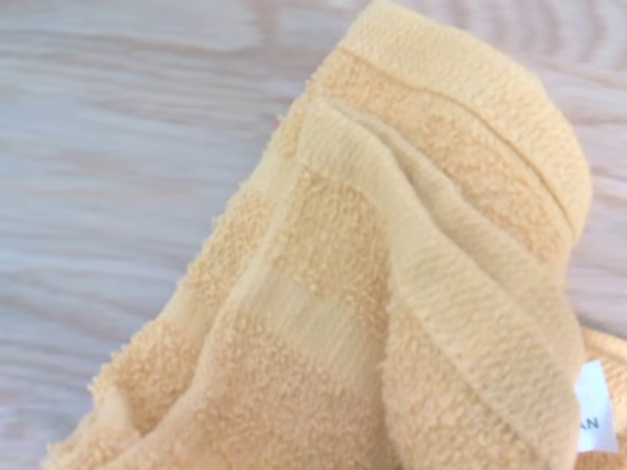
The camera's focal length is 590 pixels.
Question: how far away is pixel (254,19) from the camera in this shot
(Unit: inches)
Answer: 9.9

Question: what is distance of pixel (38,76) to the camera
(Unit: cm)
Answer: 23.9

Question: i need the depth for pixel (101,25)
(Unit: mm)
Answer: 245

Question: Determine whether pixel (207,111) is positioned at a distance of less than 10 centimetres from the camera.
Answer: No.

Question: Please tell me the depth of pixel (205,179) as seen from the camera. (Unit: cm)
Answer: 23.6

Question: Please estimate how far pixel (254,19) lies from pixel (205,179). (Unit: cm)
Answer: 7.4

